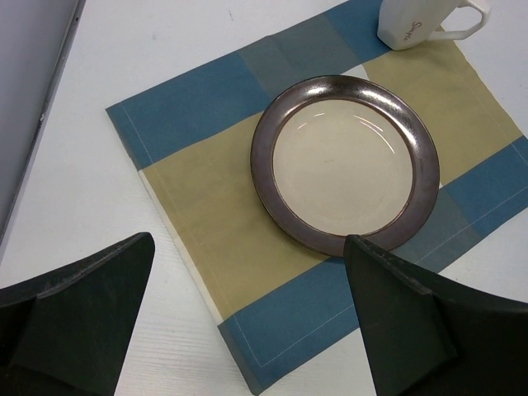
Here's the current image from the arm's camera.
Q: I'm aiming for the striped placemat at [206, 214]: left or right from here?
A: Measured against the claw, the striped placemat at [206, 214] lies left.
Q: How far apart are the jaw tips and the plate at [262, 157]?
A: The plate at [262, 157] is located 0.231 m from the end effector's fingertips.
Q: How should I move, left or right, to get my gripper in line with the mug at [413, 21]?
A: To line up with the mug at [413, 21], the gripper must shift right.
Q: distance camera the striped placemat at [206, 214]
A: In this image, the depth of the striped placemat at [206, 214] is roughly 0.369 m.
Q: How much more must the gripper move forward for its fingers to be level with the mug at [413, 21]?
A: Along the tool axis, the mug at [413, 21] sits beyond the tool tip by 0.333 m.
